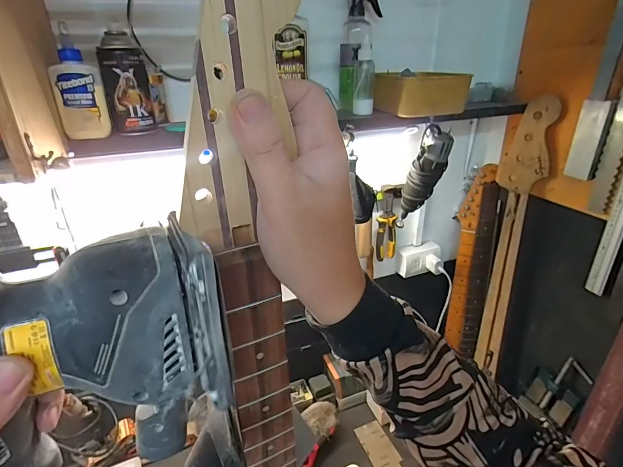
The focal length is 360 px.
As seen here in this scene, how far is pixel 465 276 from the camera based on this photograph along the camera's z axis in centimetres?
105.1

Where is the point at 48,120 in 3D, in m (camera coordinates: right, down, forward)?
(-0.352, -0.152, 0.481)

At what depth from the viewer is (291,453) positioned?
13.89 inches

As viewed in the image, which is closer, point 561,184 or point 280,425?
point 280,425

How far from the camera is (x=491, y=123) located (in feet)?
3.163

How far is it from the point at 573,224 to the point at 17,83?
978 mm

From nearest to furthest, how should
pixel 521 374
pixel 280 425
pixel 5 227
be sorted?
1. pixel 280 425
2. pixel 5 227
3. pixel 521 374

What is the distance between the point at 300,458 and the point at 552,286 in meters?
0.720

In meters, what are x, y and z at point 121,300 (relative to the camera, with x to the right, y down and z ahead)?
(-0.104, 0.037, 0.197)

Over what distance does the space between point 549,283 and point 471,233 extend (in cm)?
23.1

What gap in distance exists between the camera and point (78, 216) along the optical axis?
44.8 centimetres

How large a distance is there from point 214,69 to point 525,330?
1054 millimetres

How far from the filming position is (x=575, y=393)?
834 mm

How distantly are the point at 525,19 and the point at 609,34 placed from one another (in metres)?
0.222

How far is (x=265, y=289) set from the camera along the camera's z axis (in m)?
0.254

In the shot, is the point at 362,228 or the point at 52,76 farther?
the point at 362,228

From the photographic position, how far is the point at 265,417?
12.05 inches

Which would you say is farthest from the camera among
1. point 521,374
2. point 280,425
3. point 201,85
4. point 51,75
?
point 521,374

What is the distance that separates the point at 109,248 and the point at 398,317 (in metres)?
0.202

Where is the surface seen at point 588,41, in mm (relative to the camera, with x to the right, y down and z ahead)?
(530, -369, 687)

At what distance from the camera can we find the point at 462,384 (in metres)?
0.287

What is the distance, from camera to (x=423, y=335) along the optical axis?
10.82 inches

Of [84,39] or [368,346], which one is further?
[84,39]
